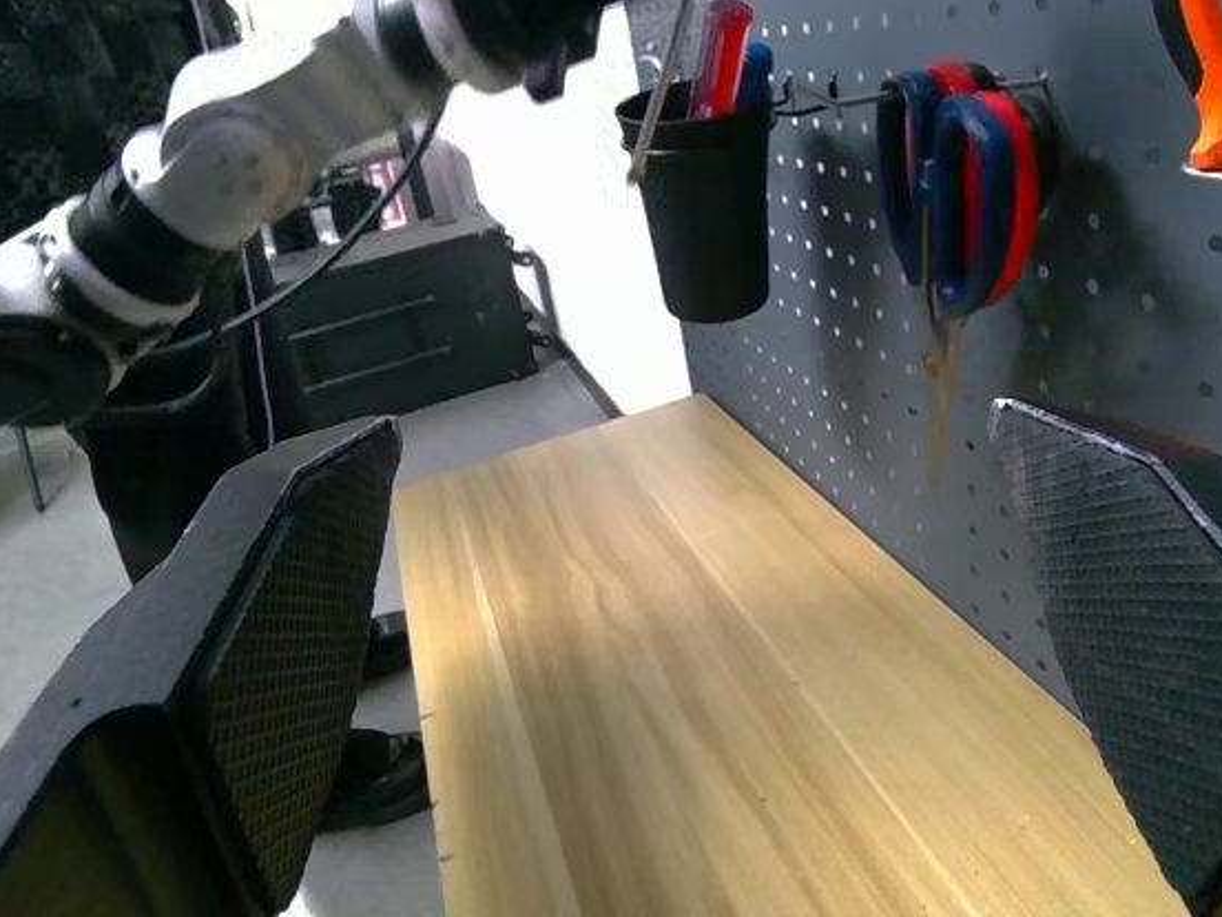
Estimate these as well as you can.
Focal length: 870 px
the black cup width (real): 2.4 inches
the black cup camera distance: 17.0 inches
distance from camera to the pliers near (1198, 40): 7.6 inches
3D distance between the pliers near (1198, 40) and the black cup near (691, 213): 10.1 inches
